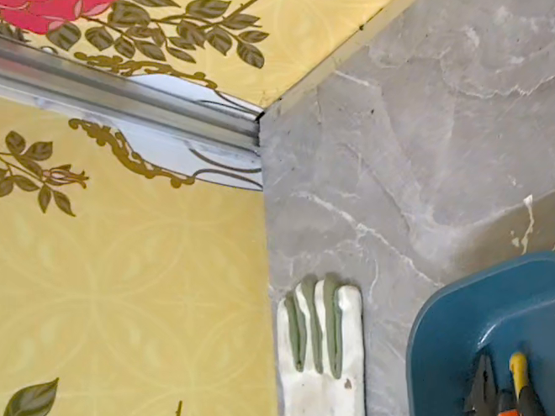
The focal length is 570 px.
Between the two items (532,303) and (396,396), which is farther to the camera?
(396,396)

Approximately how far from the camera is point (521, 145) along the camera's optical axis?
1.330 ft

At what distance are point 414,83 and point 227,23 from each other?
21.4cm

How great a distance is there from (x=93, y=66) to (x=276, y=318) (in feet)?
1.032

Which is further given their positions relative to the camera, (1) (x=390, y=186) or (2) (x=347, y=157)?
(2) (x=347, y=157)

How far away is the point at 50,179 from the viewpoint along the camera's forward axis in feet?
2.312

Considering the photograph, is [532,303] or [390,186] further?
[390,186]

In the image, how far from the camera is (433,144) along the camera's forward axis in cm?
48.9

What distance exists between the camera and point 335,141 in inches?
24.34

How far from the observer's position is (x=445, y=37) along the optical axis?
0.501 metres

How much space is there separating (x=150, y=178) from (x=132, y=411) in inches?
9.86

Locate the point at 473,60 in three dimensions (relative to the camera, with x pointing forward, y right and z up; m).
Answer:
(0.467, 0.159, 0.116)

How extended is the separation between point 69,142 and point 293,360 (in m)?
0.323

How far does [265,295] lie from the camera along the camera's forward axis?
0.763 metres

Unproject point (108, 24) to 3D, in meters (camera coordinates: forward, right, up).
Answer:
(0.678, -0.145, 0.158)

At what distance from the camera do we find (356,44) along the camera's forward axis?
616 millimetres

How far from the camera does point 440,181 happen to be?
0.473 metres

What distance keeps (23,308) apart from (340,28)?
0.397 meters

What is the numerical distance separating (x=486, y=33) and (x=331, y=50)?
0.229m

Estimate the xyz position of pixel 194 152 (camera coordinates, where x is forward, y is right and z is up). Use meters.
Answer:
(0.798, -0.088, 0.058)

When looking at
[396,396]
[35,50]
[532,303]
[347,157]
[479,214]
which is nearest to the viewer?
[532,303]

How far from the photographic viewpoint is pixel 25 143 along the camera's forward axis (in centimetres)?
70.8

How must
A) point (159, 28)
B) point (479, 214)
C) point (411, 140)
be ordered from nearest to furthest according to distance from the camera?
point (479, 214)
point (411, 140)
point (159, 28)
